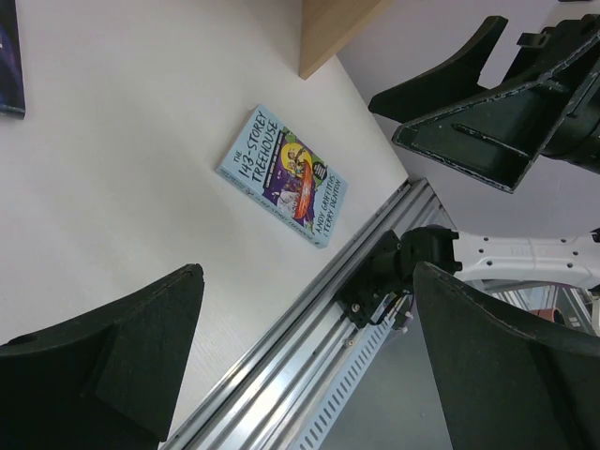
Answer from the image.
Q1. Which is the more distant of the spot at pixel (438, 247) and the spot at pixel (426, 358)?
A1. The spot at pixel (426, 358)

Q2. Quick one: depth of the spot at pixel (72, 161) in cm?
A2. 37.9 centimetres

Q3. I'm trying to figure out if the spot at pixel (270, 282) or the spot at pixel (472, 154) is closer to the camera. Which?
A3. The spot at pixel (472, 154)

Q4. Give me the range from the camera to the spot at pixel (376, 372). (Unit: cm)
A4. 56.5 centimetres

Q5. Range to the spot at pixel (196, 291) in cm?
A5. 14.2 centimetres

Q6. What's the spatial distance between the spot at pixel (472, 154) and the spot at pixel (376, 372) in cm?
A6. 43.2 centimetres

